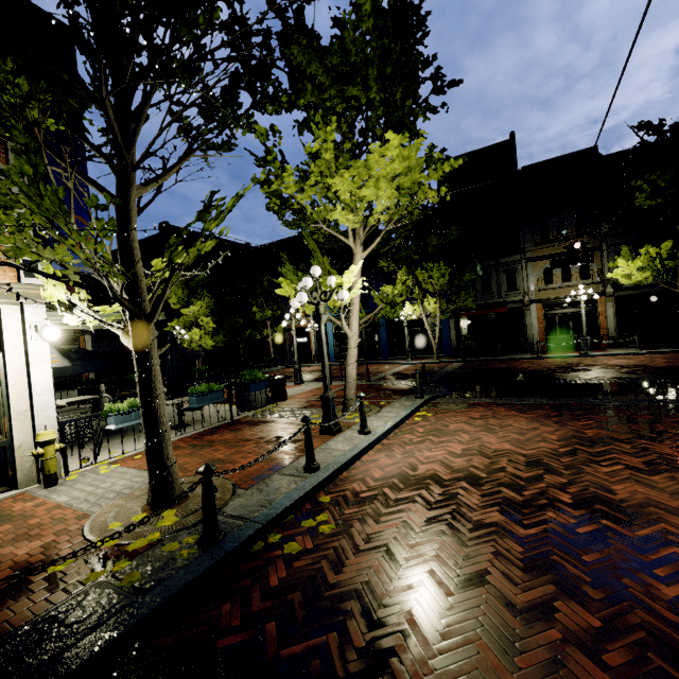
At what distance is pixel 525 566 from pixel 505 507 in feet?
3.43

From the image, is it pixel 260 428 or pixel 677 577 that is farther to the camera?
pixel 260 428

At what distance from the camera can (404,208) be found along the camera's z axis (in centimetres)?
845

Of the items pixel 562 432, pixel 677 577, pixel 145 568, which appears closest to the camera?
pixel 677 577

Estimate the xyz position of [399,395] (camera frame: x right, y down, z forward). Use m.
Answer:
(2.00, 1.86, 11.34)

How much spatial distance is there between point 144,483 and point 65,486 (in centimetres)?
148

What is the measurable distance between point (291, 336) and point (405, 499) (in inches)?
1140

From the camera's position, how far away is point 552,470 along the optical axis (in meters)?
4.97

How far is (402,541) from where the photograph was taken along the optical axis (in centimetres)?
362

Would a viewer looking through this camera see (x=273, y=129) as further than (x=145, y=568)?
Yes

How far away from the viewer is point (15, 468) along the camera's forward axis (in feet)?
19.0

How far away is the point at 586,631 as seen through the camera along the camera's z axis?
94.5 inches

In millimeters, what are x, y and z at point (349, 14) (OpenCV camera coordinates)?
(191, -6166, 6438)

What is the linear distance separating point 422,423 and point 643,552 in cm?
499

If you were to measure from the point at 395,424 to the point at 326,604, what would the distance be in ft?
16.8

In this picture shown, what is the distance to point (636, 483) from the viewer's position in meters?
4.38

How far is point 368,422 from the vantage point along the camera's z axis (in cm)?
806

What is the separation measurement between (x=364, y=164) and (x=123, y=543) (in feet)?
24.3

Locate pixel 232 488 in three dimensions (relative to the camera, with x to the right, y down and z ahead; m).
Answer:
(-1.57, 2.20, 5.01)

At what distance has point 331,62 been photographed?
22.9 ft

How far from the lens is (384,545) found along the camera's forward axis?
3580 mm

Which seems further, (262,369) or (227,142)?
(262,369)

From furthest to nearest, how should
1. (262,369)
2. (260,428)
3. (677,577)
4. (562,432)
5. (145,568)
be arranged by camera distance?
(262,369) > (260,428) > (562,432) > (145,568) > (677,577)
